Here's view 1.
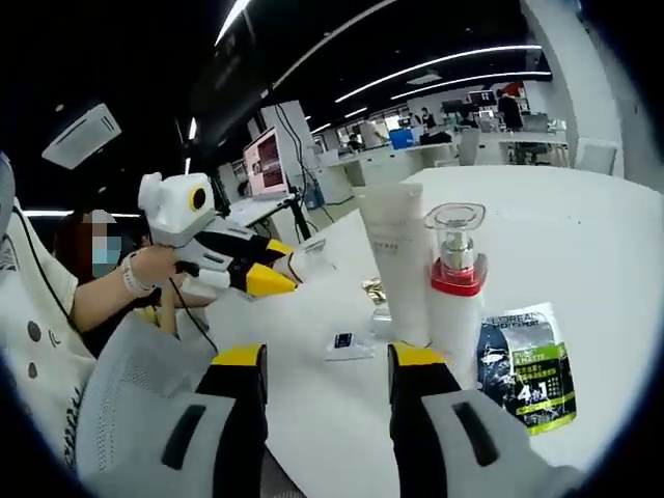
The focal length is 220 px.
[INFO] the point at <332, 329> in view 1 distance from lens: 30 centimetres
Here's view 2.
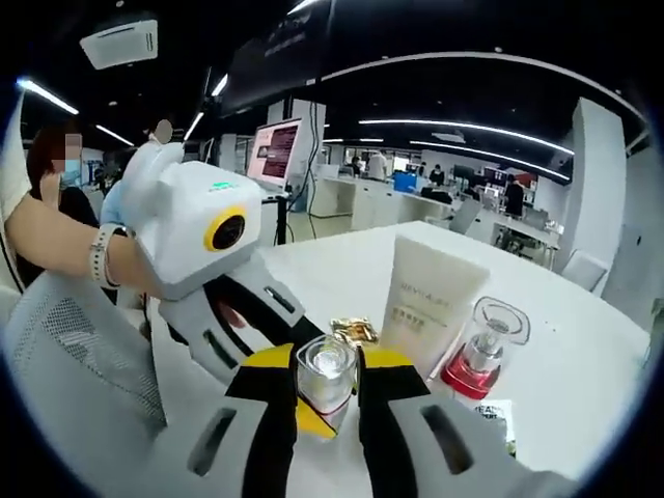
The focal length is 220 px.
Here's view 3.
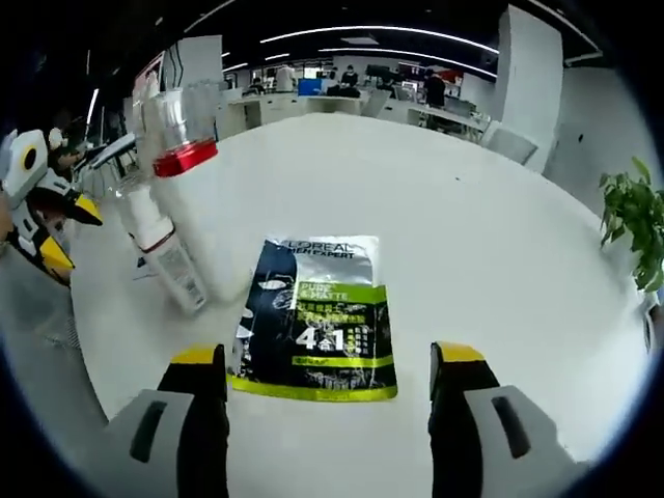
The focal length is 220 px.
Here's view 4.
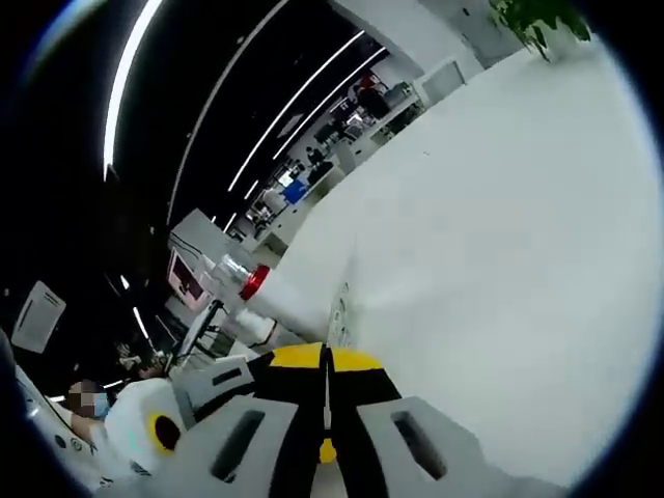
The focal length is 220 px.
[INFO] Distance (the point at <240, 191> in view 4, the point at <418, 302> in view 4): 580 centimetres
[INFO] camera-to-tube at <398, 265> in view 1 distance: 16 centimetres
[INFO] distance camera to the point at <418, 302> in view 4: 19 centimetres
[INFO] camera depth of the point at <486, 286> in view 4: 14 centimetres
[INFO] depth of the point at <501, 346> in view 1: 16 centimetres
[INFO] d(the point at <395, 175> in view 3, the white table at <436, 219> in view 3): 14 centimetres
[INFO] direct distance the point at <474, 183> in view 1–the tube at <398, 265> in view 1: 69 centimetres
